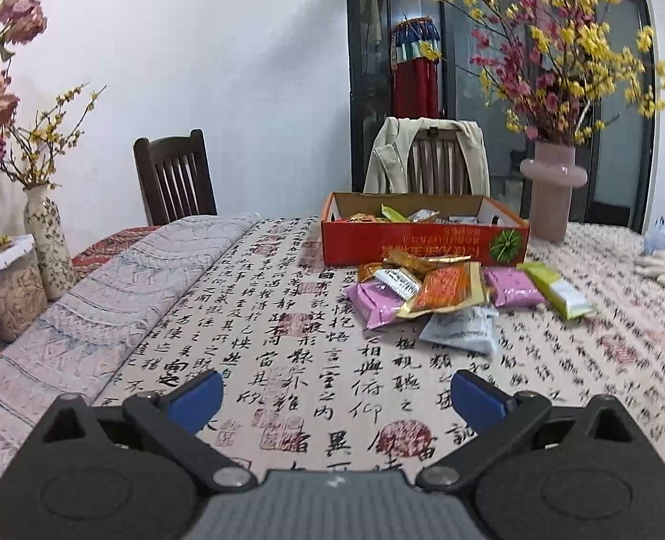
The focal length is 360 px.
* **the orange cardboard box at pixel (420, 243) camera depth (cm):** 51.3
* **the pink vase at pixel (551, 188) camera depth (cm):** 59.8
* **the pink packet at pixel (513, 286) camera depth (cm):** 41.4
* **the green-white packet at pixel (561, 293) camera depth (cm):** 38.6
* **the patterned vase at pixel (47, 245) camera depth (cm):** 43.4
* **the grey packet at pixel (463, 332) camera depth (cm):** 33.5
